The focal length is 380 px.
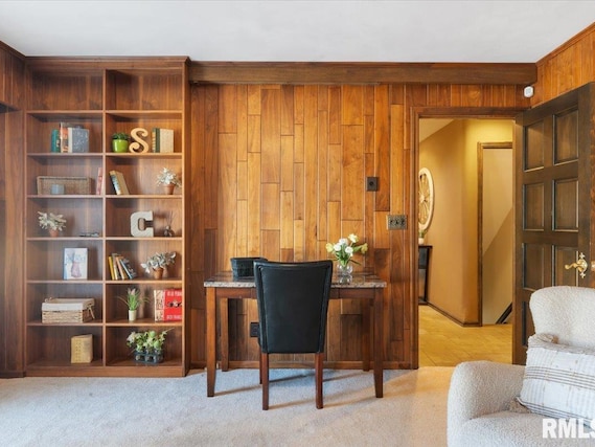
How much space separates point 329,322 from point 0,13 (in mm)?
3097

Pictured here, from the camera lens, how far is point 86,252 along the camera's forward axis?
118 inches

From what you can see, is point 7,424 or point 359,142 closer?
point 7,424

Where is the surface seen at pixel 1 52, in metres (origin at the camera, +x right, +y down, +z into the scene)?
(-2.16, -1.24, 2.71)

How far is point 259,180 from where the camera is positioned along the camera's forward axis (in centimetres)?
315

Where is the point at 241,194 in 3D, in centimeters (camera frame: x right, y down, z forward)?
(-47, -25, 315)

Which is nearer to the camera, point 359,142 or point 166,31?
point 166,31

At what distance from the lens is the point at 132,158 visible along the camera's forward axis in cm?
313

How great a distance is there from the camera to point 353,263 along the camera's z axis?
311cm

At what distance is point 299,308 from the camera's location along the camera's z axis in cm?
234

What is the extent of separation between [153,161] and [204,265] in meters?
0.97

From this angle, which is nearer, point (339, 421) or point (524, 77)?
point (339, 421)

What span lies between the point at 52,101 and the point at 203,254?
179 cm

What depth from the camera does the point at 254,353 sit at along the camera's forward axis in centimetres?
314

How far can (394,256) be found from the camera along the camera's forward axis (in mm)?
3159

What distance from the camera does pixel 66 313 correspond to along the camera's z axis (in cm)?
292

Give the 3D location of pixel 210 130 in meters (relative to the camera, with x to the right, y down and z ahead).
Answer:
(-0.73, -0.78, 3.15)

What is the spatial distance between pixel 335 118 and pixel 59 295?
2.74 meters

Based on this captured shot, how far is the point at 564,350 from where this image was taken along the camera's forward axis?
157 centimetres

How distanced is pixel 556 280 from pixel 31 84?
4243mm

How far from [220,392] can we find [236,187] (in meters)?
1.57
